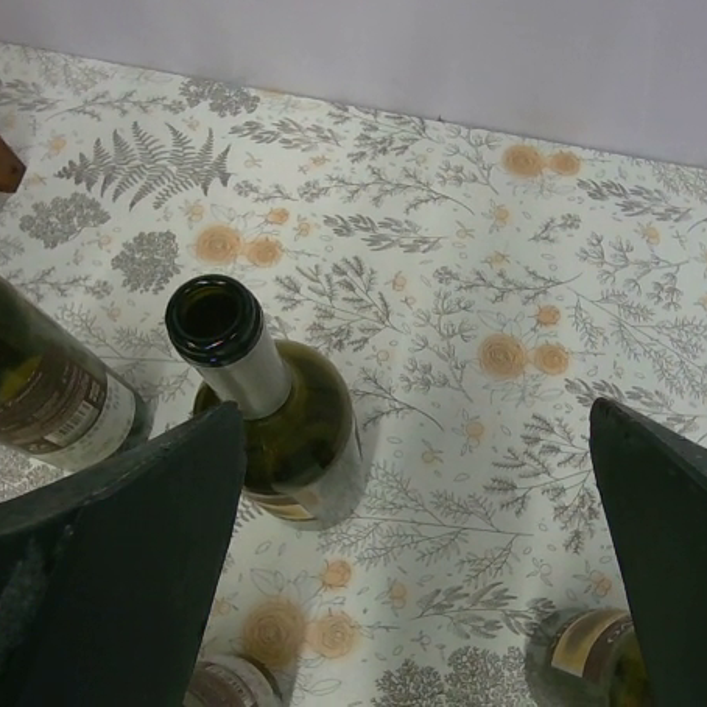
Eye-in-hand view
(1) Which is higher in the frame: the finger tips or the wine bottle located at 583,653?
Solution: The finger tips
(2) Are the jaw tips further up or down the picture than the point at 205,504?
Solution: Up
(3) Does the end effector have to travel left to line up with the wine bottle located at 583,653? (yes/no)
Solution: No
